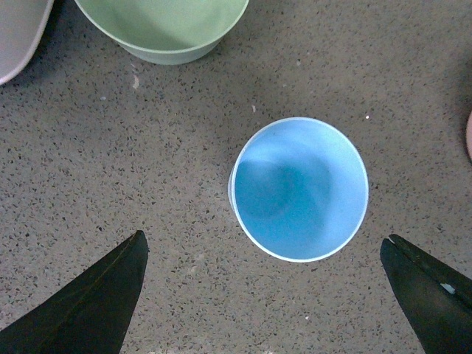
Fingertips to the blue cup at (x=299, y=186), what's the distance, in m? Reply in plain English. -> Straight-line range from the fingertips to the blue cup at (x=299, y=186): 0.136 metres.
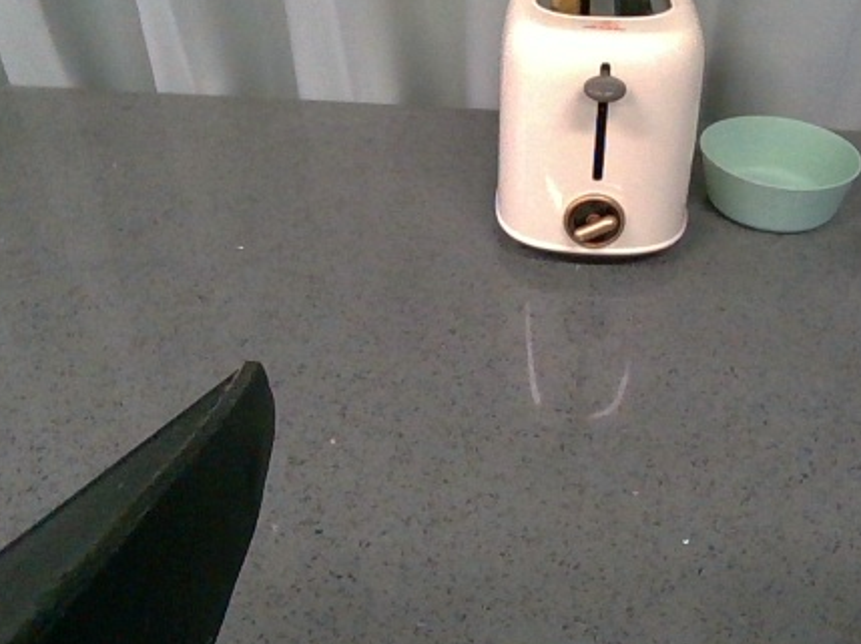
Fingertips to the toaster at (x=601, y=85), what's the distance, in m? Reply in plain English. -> Straight-line range from the fingertips to the toaster at (x=601, y=85): 0.377 metres.
